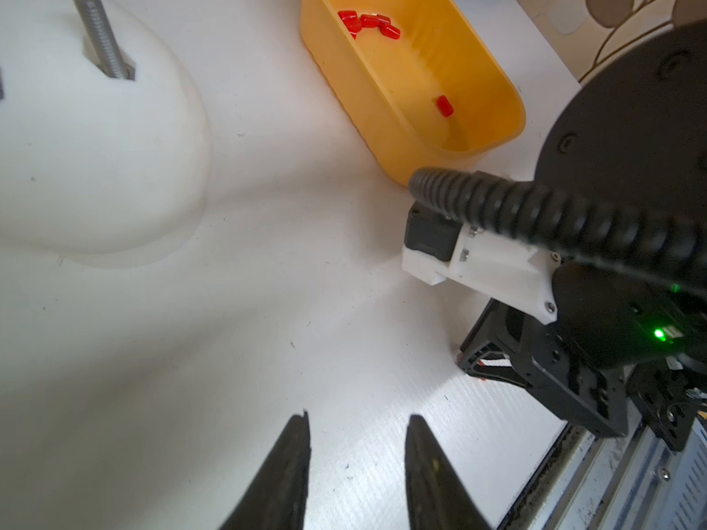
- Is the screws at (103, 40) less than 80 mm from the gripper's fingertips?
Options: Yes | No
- No
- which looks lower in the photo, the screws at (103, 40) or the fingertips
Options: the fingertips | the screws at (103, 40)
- the fingertips
